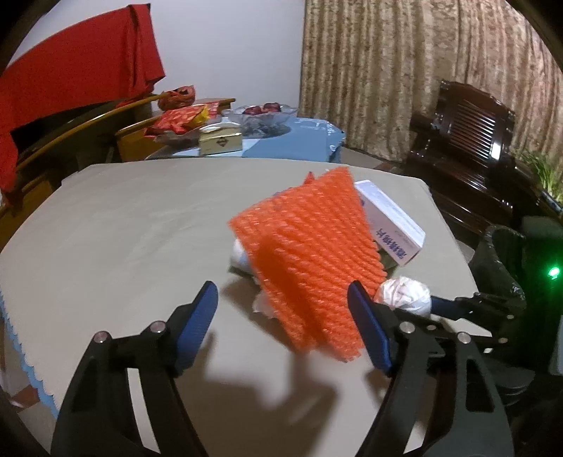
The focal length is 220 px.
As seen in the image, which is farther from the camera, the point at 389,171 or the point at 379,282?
the point at 389,171

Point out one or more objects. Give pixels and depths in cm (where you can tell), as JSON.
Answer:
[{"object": "grey table", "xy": [116, 225], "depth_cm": 31.5}, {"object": "steeply tilted orange net", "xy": [310, 260]}]

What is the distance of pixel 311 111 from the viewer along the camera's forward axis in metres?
2.264

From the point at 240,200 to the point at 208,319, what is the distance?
289 millimetres

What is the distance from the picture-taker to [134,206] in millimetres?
363

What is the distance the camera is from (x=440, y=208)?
1046 millimetres

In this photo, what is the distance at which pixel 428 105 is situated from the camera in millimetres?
1354

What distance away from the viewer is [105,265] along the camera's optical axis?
242 millimetres

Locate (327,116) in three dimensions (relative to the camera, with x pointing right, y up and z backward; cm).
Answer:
(48.5, 128.8, -215.8)

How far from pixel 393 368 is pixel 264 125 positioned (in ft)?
2.372

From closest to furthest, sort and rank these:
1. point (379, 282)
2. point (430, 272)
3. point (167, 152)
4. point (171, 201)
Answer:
point (379, 282), point (430, 272), point (171, 201), point (167, 152)

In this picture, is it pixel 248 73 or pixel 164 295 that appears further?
pixel 248 73

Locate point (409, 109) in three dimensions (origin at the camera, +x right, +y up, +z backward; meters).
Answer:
(1.167, 1.137, -1.546)

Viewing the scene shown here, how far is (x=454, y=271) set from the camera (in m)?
0.244

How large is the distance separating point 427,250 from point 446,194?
105.0 cm

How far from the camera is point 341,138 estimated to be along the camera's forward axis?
0.933 m

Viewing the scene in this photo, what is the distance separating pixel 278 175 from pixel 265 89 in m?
1.974

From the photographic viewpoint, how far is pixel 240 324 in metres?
0.199
